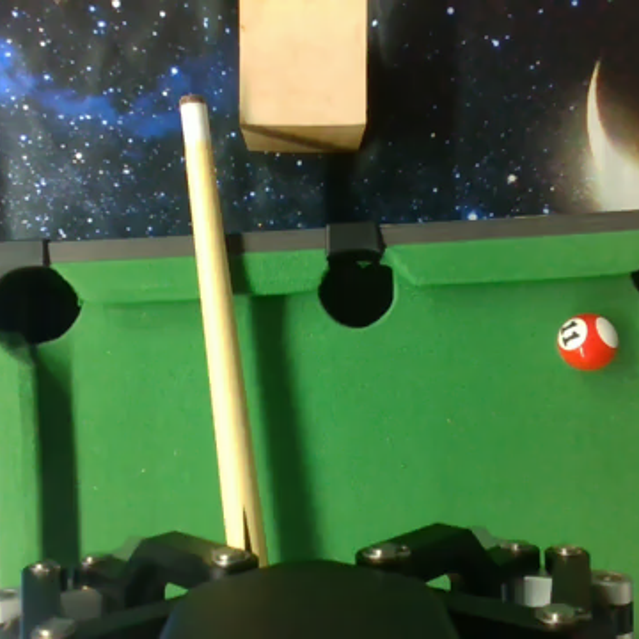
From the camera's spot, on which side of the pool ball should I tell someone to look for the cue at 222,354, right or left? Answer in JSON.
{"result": "left"}

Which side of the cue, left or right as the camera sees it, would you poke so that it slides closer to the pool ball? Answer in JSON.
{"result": "left"}

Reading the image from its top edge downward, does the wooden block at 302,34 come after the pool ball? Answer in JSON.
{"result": "no"}

